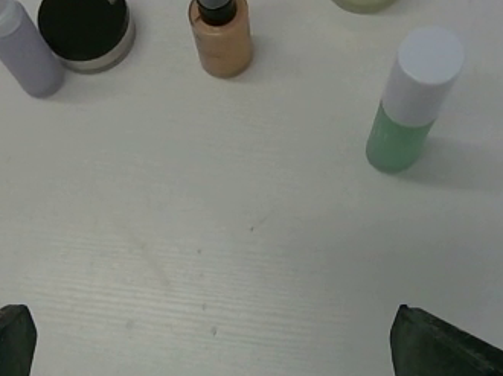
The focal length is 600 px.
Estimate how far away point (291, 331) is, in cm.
36.0
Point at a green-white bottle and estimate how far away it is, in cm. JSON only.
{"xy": [429, 63], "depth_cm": 26.7}
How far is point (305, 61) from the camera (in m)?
0.400
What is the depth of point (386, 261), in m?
0.363
